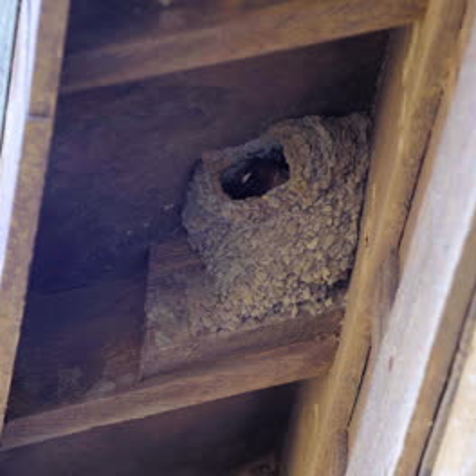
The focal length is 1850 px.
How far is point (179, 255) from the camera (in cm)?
117.5
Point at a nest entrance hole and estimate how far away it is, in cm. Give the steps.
Location: (256, 173)
Opposite edges: (222, 188), (285, 161)
Size in pixels = sqrt((285 - 222)^2 + (188 - 161)^2) = 69 px
True size ≈ 4.7 cm
Depth = focal length * true size / size in pixels = 1850 * 4.7 / 69 = 126.0 cm
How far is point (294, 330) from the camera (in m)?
1.205
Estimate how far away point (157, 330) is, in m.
1.155
